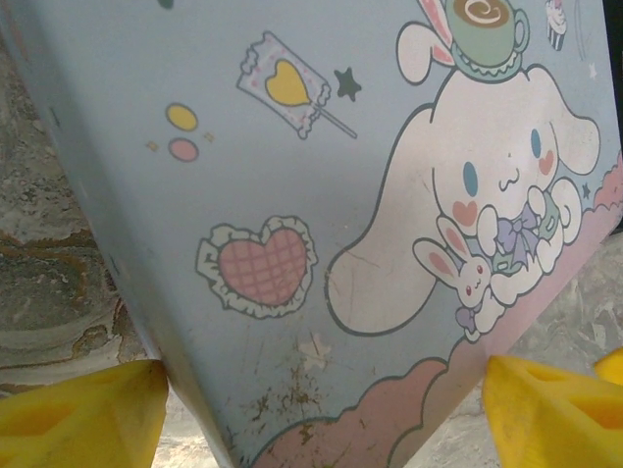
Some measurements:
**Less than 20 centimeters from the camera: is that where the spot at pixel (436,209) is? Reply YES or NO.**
YES.

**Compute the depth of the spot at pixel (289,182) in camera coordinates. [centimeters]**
6.6

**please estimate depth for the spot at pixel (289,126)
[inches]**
2.6

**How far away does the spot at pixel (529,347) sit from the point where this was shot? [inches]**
10.0

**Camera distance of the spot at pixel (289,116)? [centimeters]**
6.6

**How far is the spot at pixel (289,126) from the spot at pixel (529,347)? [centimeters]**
26.0

